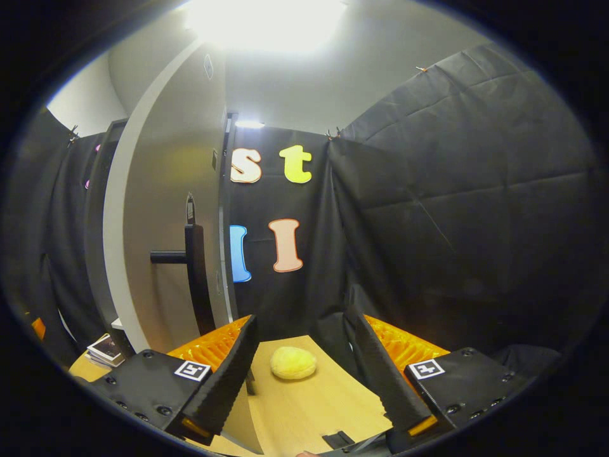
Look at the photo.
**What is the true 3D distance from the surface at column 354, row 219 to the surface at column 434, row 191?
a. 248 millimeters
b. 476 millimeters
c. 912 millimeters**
b

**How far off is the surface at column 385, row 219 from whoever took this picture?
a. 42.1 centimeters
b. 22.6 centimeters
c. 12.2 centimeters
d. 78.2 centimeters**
d

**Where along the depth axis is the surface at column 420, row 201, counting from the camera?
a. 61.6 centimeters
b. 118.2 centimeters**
a

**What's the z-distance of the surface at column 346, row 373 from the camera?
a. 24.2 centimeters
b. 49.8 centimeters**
b

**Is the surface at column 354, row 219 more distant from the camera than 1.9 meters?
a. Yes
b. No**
b

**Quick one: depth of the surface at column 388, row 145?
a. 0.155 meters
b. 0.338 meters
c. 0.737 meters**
c

